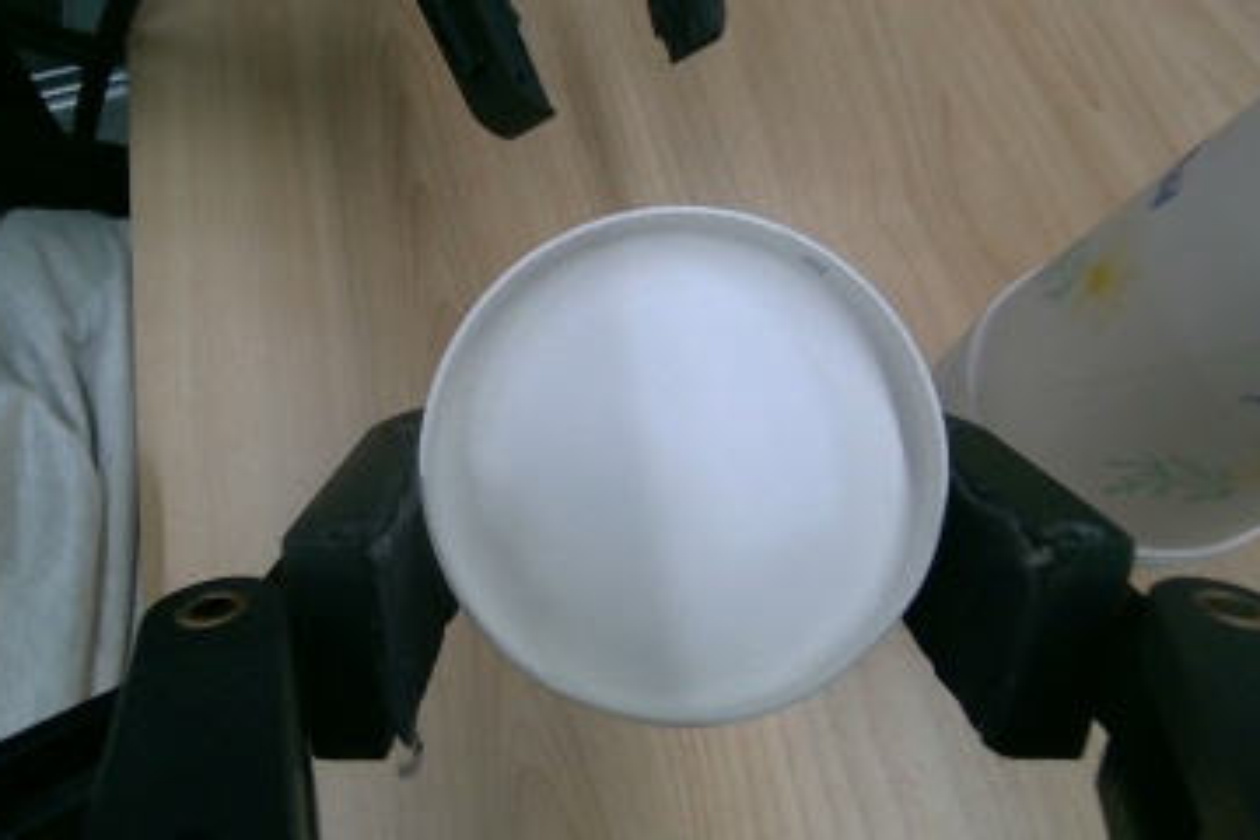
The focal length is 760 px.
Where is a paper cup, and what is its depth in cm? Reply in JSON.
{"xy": [684, 463], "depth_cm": 8.1}
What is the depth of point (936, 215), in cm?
30.1
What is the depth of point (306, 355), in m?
0.30
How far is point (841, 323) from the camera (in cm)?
8.3
